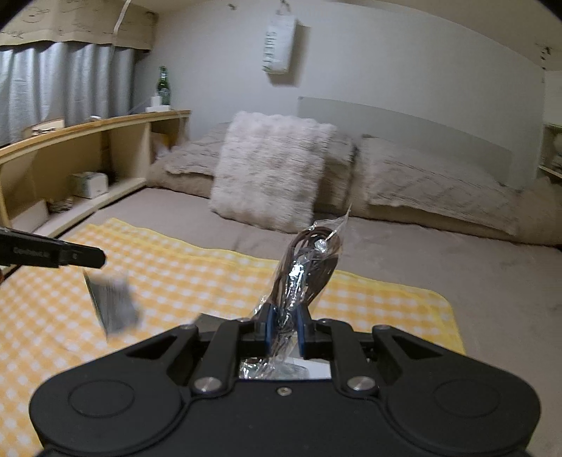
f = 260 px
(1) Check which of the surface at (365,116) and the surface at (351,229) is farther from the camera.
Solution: the surface at (365,116)
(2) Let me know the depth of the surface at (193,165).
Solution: 35.8 inches
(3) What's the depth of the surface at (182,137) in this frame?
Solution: 48.1 inches
